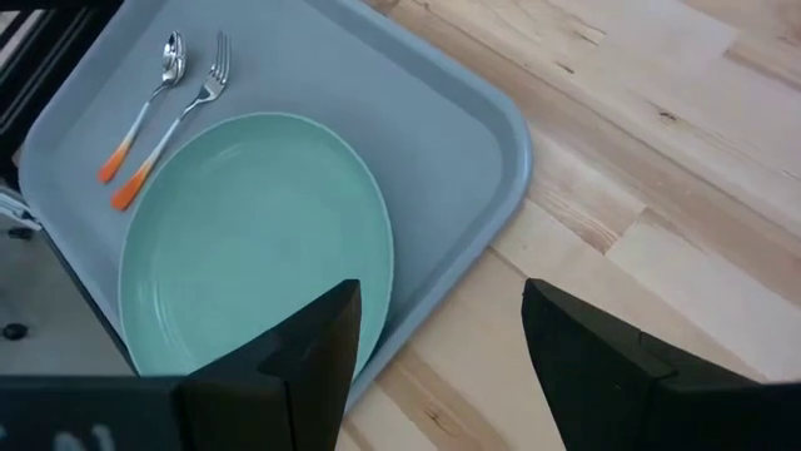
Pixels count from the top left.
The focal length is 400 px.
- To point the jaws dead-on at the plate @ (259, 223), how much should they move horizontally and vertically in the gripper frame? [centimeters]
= 13.6 left / 6.4 down
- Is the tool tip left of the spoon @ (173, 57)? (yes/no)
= No
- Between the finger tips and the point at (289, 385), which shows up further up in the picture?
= The finger tips
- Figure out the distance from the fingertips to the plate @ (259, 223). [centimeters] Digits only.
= 27.8
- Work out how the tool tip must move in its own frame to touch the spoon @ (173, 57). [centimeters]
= 24.0 left / 7.5 up / 33.5 forward
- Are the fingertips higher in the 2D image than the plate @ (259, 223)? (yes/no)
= No
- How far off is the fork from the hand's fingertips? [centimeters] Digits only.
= 37.6
